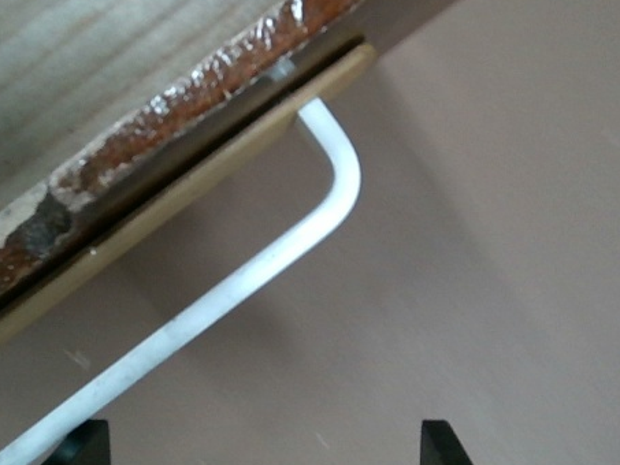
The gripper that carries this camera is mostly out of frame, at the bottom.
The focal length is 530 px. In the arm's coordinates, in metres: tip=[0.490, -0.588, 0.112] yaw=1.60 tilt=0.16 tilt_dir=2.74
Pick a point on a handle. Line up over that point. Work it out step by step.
Handle: pixel (267, 263)
Going straight down, the gripper lands at: (265, 377)
Offset right in the picture: about 0.002 m
Offset up in the picture: about 0.057 m
Picture right, in the arm's axes = (cos(yaw), sin(yaw)) = (cos(1.60), sin(1.60)) = (-0.029, 1.000)
Picture up, in the arm's axes = (-sin(yaw), cos(yaw)) = (-1.000, -0.029)
Move = offset right * picture right + offset up * picture up = 0.002 * (-0.029, 1.000) + 0.057 * (-1.000, -0.029) = (-0.057, 0.000) m
Goal = tip + move = (0.490, -0.588) + (-0.057, 0.000) = (0.433, -0.588) m
Length of the move = sqrt((-0.057)^2 + 0.000^2) = 0.057 m
Lined up already (within 0.02 m)? 0.057 >= 0.02, so no
